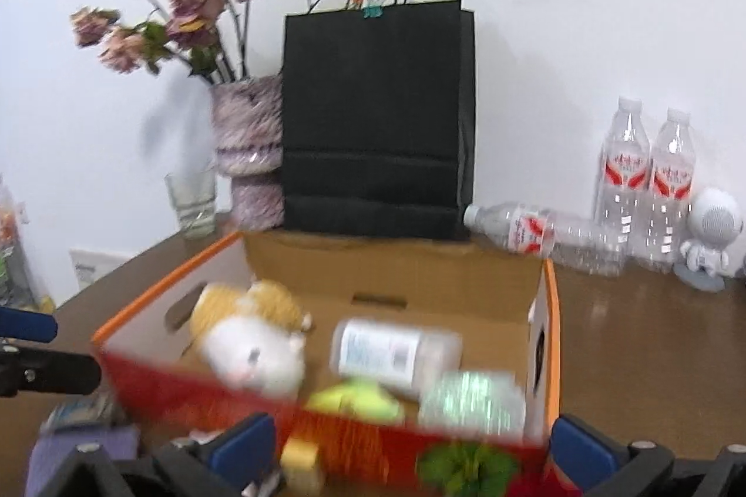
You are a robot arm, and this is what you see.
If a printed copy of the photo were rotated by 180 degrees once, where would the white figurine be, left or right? left
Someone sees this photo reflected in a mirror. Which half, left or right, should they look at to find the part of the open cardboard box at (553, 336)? left
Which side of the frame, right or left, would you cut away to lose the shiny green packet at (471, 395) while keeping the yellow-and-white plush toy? right
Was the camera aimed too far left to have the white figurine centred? yes
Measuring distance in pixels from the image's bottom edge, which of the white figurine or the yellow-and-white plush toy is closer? the yellow-and-white plush toy
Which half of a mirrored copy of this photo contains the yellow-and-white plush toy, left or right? right
